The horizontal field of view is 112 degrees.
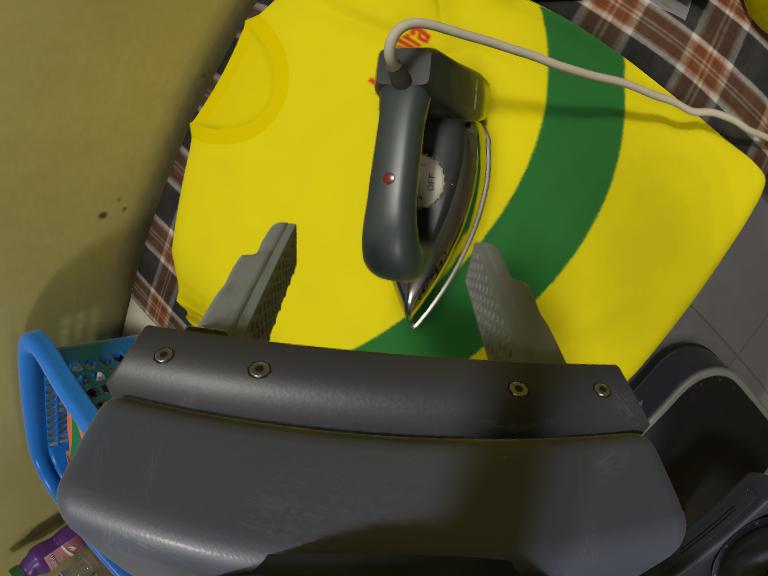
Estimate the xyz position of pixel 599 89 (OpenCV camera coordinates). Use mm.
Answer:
(194, -178, 284)

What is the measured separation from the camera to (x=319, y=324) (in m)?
0.423

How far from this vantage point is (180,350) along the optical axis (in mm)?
71

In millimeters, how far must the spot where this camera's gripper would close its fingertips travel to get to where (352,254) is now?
234

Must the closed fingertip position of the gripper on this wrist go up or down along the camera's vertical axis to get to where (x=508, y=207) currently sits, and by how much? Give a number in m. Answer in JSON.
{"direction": "up", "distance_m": 0.057}

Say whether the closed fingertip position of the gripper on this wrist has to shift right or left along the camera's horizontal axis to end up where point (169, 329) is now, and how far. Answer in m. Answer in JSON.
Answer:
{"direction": "left", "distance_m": 0.046}

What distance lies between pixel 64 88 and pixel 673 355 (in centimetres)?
125.7

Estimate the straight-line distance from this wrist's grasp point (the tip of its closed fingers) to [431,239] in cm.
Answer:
15.9

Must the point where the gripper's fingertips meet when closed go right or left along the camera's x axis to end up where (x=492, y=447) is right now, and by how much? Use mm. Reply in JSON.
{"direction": "right", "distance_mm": 18}

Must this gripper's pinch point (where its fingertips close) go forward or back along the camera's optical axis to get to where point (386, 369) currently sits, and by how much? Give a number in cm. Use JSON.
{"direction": "back", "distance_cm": 8.9}

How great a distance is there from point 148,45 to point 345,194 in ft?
0.959

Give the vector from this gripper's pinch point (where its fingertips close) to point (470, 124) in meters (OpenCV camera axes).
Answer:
(0.071, -0.120, 0.135)

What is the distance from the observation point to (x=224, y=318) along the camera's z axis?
0.328 feet

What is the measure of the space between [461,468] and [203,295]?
485 mm

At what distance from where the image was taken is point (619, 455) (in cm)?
5.8

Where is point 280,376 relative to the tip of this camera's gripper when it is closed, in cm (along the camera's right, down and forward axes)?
(-1.9, 3.1, -9.4)

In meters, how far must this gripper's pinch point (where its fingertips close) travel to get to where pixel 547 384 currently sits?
0.101

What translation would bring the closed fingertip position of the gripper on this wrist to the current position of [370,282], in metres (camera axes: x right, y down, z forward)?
(-0.014, 0.009, 0.230)

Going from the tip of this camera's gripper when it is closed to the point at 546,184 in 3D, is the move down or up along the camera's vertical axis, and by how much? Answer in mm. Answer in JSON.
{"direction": "up", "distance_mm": 77}

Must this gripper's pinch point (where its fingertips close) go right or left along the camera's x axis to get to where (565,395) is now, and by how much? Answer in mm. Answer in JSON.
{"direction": "right", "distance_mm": 37}
